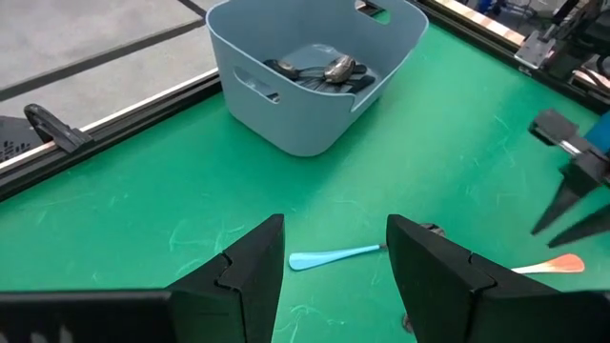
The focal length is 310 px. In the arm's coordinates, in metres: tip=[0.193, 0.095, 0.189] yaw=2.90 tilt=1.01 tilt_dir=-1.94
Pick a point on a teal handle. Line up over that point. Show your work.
Teal handle: at (301, 260)
Where the gripper would land: (276, 332)
Gap right in the picture ≈ 0.020 m
Gap up in the picture ≈ 0.064 m
Picture right, in the arm's axes = (cos(yaw), sin(yaw)) = (cos(2.90), sin(2.90)) = (-0.971, 0.239)
Picture up, in the arm's axes = (-sin(yaw), cos(yaw)) = (-0.239, -0.971)
Move = gap right × picture right + gap up × picture up = 0.020 × (-0.971, 0.239) + 0.064 × (-0.239, -0.971) = (-0.035, -0.057) m
Goal = tip + move = (0.193, 0.095) + (-0.035, -0.057) = (0.158, 0.038) m
Distance to move = √((-0.035)² + (-0.057)²) = 0.067 m
Lined up before moving (within 0.02 m)? 0.067 ≥ 0.02, so no
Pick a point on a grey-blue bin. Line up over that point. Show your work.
Grey-blue bin: at (295, 31)
Where the gripper would land: (276, 332)
Gap right in the picture ≈ 0.000 m
Gap up in the picture ≈ 0.407 m
Picture right, in the arm's axes = (cos(yaw), sin(yaw)) = (cos(2.90), sin(2.90)) = (-0.971, 0.239)
Picture up, in the arm's axes = (-sin(yaw), cos(yaw)) = (-0.239, -0.971)
Move = gap right × picture right + gap up × picture up = 0.000 × (-0.971, 0.239) + 0.407 × (-0.239, -0.971) = (-0.097, -0.395) m
Goal = tip + move = (0.193, 0.095) + (-0.097, -0.395) = (0.096, -0.300) m
Distance to move = √((-0.097)² + (-0.395)²) = 0.407 m
Lined up before moving (within 0.02 m)? 0.407 ≥ 0.02, so no
